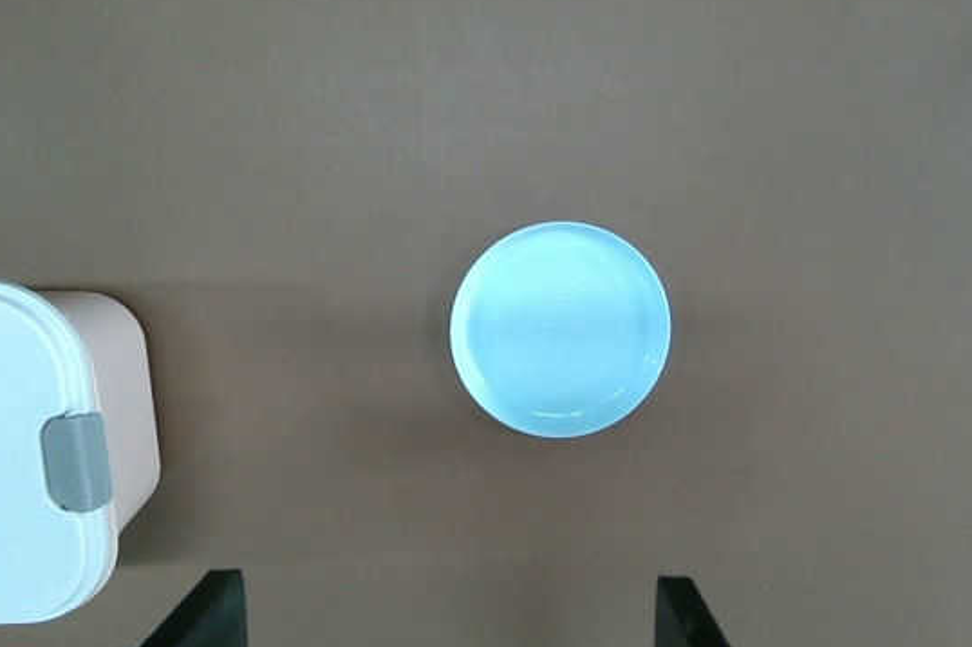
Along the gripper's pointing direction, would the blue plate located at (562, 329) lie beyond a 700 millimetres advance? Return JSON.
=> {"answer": false}
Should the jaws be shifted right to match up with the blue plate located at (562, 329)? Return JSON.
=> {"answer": true}
